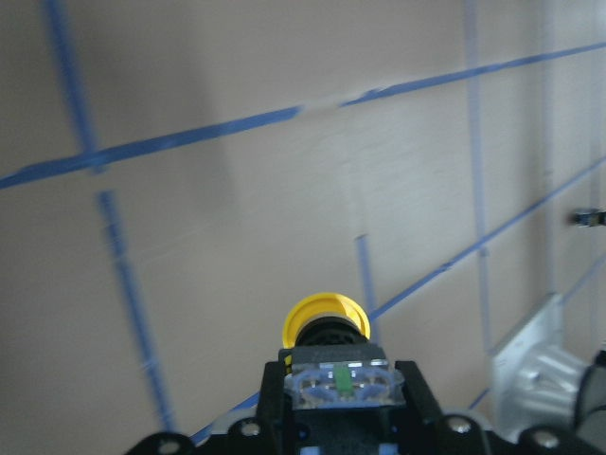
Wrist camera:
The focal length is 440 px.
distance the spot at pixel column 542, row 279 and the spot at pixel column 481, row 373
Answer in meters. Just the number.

0.238

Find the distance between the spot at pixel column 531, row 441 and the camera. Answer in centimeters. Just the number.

10.0

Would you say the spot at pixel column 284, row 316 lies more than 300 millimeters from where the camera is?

Yes.

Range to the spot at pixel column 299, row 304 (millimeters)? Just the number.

205

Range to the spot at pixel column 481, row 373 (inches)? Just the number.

27.2

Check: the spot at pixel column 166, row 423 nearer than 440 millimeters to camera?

Yes.

